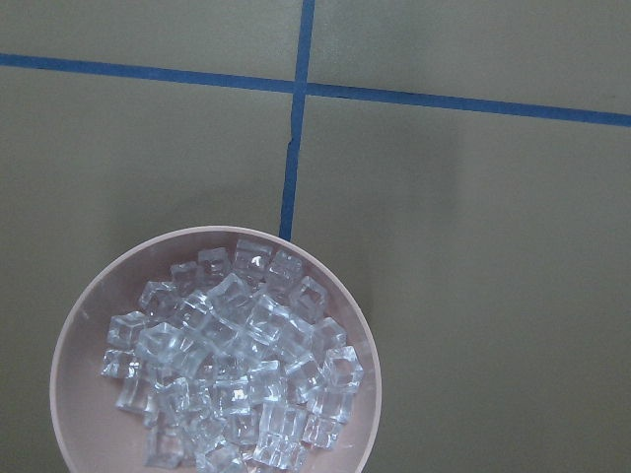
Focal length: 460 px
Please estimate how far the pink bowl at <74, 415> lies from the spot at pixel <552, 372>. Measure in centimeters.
About 36.3 cm.

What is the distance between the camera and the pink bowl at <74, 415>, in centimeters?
About 29.1 cm.

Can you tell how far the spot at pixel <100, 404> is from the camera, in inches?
About 12.4 in.

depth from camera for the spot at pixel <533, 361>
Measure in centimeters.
About 38.0 cm.

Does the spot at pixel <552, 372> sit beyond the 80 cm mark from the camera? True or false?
False.

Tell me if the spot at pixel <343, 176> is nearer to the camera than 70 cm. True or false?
True.

